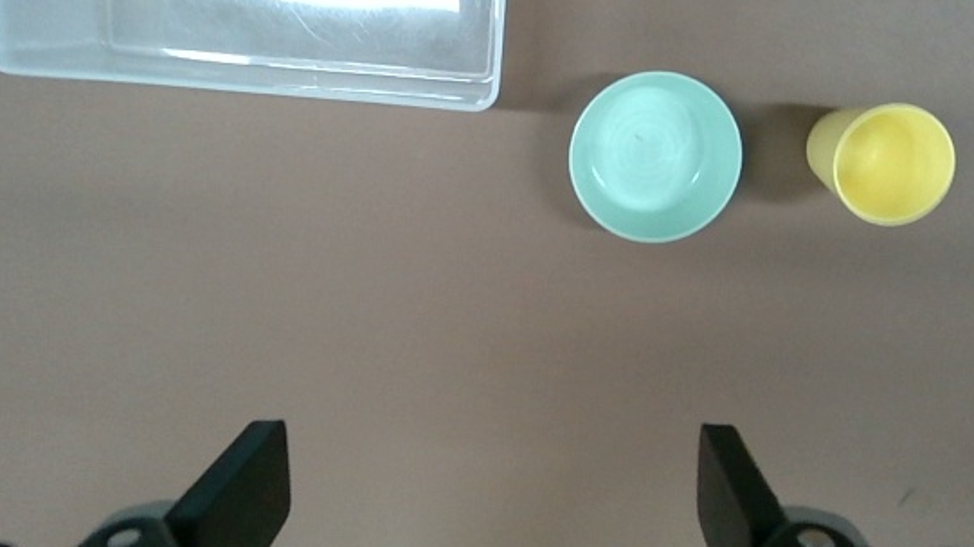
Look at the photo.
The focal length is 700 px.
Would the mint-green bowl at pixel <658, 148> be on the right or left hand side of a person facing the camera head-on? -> left
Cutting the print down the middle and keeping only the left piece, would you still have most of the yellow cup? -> no
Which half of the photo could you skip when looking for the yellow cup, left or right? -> left
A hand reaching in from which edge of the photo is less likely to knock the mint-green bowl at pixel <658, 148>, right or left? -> left
